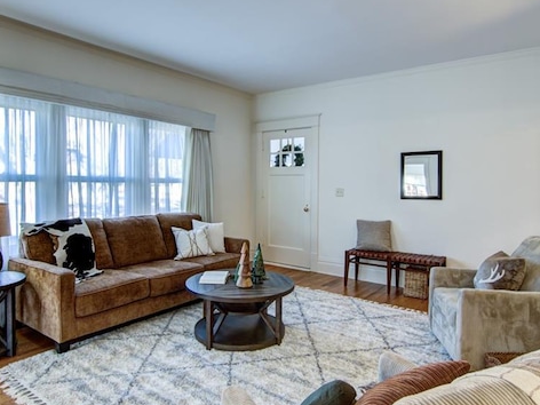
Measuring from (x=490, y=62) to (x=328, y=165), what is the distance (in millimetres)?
2231

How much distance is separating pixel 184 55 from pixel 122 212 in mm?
1924

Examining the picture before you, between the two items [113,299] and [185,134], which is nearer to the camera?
[113,299]

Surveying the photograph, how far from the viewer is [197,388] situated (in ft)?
7.37

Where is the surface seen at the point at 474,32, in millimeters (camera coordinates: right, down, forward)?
(1910, -1592, 3350)

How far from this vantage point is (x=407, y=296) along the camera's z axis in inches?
165

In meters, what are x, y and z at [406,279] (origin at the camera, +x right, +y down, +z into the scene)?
(1.60, 0.90, 4.25)

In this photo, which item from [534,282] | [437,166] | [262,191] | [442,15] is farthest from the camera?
[262,191]

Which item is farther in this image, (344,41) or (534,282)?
(344,41)

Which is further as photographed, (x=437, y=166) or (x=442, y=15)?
(x=437, y=166)

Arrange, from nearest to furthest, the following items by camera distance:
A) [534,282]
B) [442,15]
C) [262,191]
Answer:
[534,282], [442,15], [262,191]

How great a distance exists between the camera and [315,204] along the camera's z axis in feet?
17.4

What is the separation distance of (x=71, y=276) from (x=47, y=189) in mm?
1238

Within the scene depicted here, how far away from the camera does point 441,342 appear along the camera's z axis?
2.83 metres

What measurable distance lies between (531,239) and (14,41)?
4762mm

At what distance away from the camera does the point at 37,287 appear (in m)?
2.77

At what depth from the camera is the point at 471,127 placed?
4.10 m

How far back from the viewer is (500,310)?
233 centimetres

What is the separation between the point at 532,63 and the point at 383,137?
5.51ft

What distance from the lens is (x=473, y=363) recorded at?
238cm

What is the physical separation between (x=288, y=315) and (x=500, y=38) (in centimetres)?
338

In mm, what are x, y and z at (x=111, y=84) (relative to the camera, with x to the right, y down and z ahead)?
(-1774, -1326, 3961)

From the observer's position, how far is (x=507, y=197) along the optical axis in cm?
392
